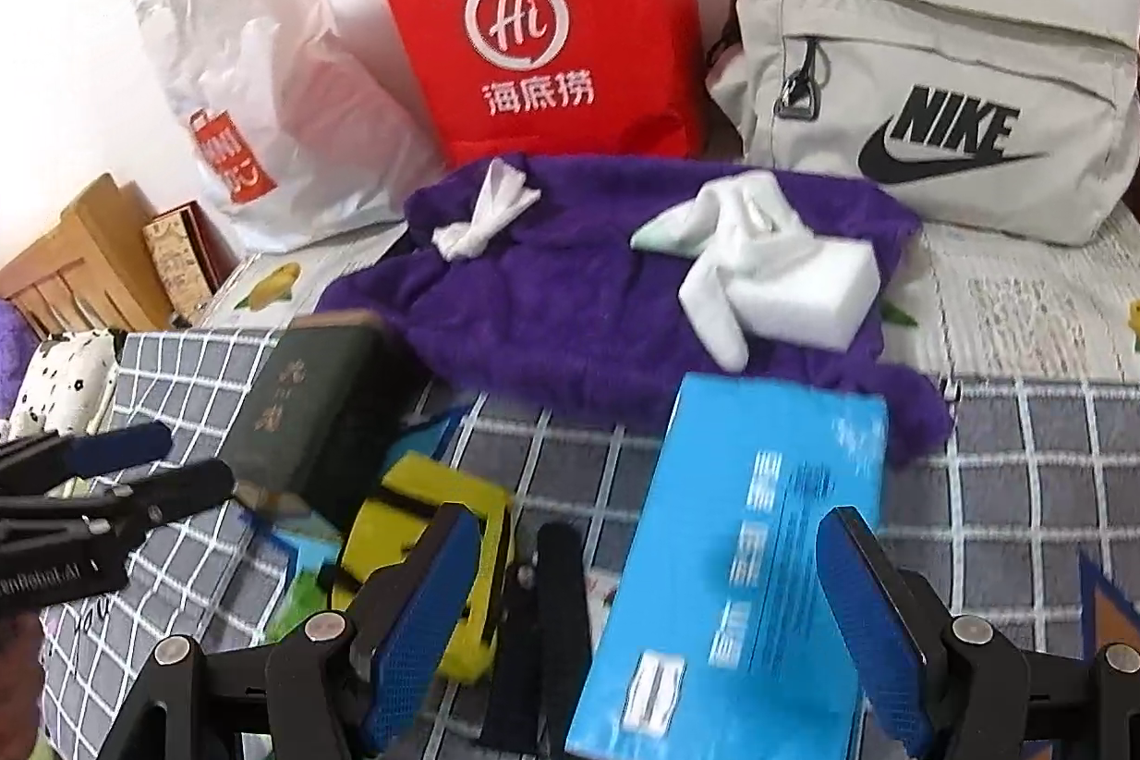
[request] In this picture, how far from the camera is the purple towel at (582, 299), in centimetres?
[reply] 36 cm.
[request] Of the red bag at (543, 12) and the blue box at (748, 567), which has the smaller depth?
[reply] The blue box.
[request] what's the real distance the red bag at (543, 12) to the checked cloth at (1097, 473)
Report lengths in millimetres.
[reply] 460 mm.
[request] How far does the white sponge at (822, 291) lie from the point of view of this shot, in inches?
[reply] 10 in.
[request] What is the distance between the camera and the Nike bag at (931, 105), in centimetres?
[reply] 32 cm.
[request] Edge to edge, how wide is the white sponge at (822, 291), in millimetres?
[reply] 48 mm.
